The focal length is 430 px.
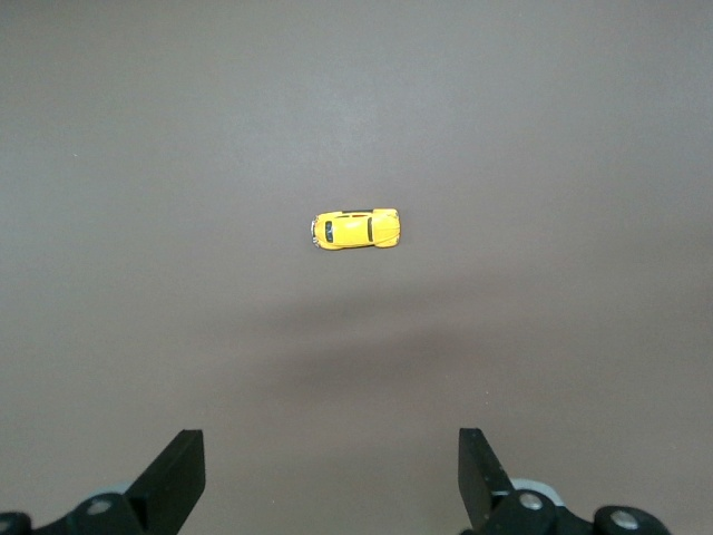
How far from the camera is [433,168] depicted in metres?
0.540

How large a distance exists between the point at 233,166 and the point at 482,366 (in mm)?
418

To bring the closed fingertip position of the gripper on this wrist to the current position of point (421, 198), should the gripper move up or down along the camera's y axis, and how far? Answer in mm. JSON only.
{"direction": "up", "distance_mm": 155}

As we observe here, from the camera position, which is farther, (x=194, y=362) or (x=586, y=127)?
(x=194, y=362)

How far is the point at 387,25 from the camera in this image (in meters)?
0.511

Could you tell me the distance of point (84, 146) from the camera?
1.749 feet

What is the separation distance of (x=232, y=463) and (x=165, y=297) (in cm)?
25.2

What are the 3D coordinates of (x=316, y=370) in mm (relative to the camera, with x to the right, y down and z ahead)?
(-58, 133, 584)

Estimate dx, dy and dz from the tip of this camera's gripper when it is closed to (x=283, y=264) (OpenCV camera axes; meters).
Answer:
(-0.089, -0.072, 0.396)

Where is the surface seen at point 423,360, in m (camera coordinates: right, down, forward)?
(0.086, 0.119, 0.582)

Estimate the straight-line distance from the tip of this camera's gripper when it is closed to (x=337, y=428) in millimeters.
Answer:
461

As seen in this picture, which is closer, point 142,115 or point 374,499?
point 142,115

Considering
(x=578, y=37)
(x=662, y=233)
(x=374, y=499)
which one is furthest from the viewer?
(x=374, y=499)

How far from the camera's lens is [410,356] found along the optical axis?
0.581m

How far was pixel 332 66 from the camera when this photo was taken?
51.9 cm

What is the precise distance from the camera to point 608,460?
0.608 metres

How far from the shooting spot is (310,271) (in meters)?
0.562

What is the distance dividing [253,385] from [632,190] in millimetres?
557

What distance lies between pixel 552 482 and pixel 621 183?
1.387 ft

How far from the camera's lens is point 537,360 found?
583mm

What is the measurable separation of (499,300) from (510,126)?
22.0cm

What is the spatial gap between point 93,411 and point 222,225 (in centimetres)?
32.1

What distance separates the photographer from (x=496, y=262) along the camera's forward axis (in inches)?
22.06

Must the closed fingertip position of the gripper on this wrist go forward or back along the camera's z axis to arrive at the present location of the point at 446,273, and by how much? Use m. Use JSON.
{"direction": "forward", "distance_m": 0.398}

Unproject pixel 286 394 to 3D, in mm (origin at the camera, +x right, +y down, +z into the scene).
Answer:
(-100, 166, 589)

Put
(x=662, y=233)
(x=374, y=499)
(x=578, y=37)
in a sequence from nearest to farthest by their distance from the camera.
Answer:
(x=578, y=37)
(x=662, y=233)
(x=374, y=499)
